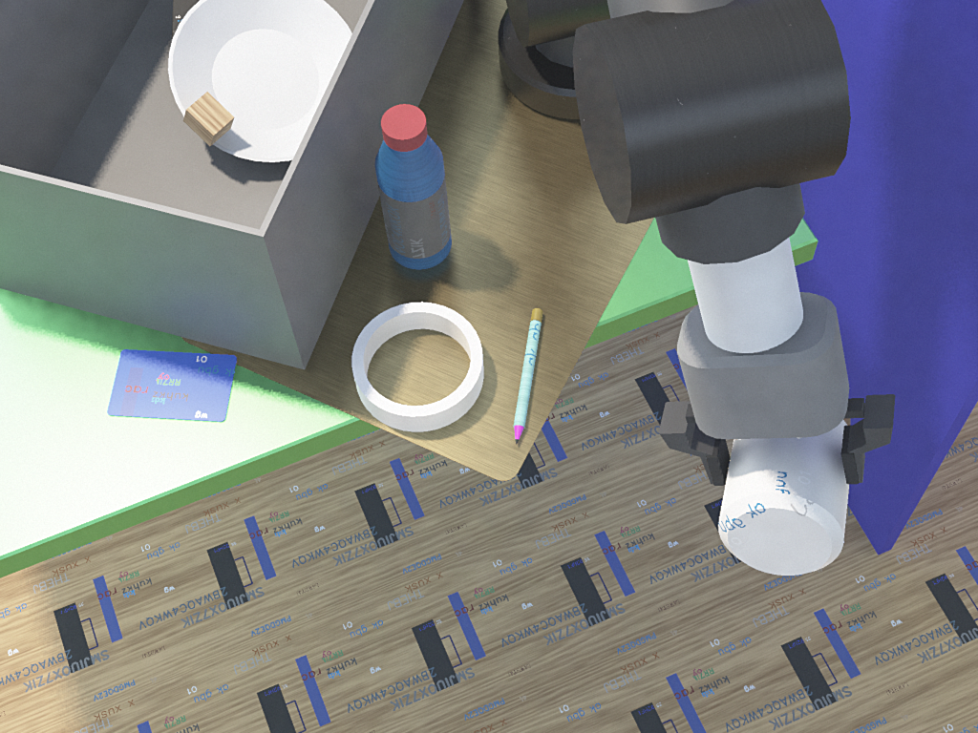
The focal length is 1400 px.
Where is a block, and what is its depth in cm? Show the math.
Position in the image: (208, 118)
Endpoints: (193, 103), (223, 134)
Span in pixels = √((223 − 193)² + (134 − 103)²) = 43 px
True span ≈ 3.2 cm
Depth = focal length × true span / span in pixels = 1400 × 3.2 / 43 = 104.2 cm
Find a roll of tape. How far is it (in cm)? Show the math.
Position in the image: (401, 324)
Endpoints: (406, 303), (431, 430)
Span in pixels = √((431 − 406)² + (430 − 303)²) = 129 px
True span ≈ 9.6 cm
Depth = focal length × true span / span in pixels = 1400 × 9.6 / 129 = 104.2 cm
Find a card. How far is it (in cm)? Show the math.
Position in the image: (172, 386)
Endpoints: (113, 382), (231, 388)
Span in pixels = √((231 − 113)² + (388 − 382)²) = 118 px
True span ≈ 8.6 cm
Depth = focal length × true span / span in pixels = 1400 × 8.6 / 118 = 102.0 cm
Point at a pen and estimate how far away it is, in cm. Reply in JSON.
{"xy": [527, 372], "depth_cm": 99.6}
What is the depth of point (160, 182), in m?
1.09
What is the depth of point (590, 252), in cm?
105.3
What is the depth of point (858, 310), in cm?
164.5
